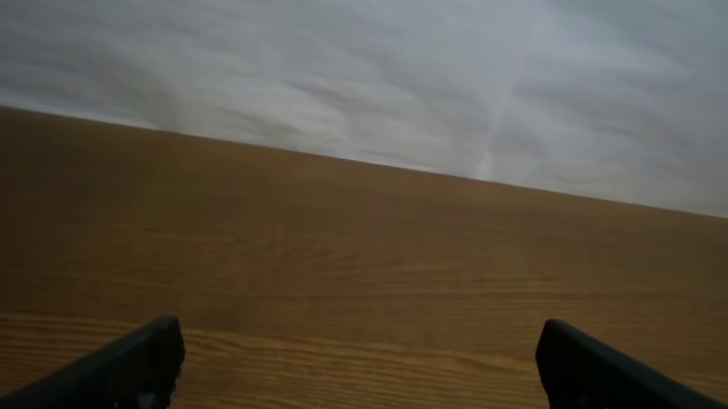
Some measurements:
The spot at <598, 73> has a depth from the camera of 22.7in.
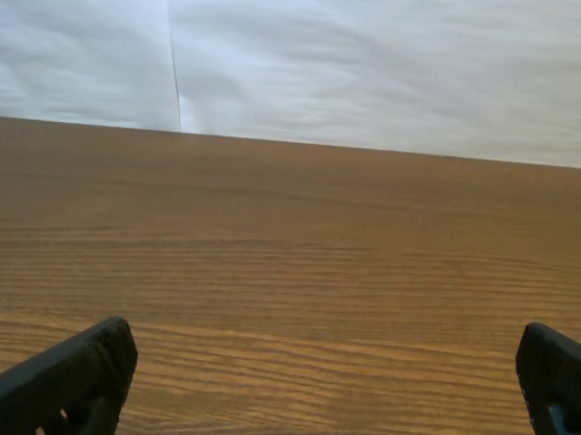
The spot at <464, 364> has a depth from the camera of 11.2in.
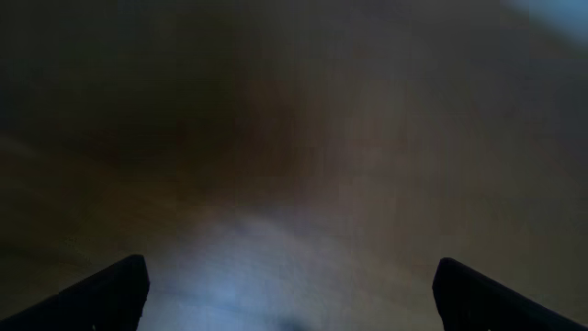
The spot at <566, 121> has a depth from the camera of 14.8in.
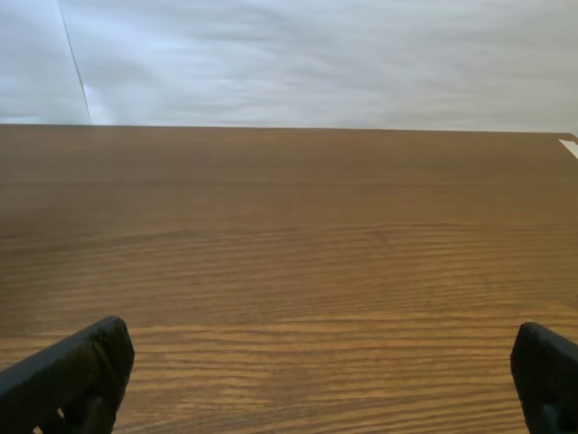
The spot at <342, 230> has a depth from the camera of 16.1in.
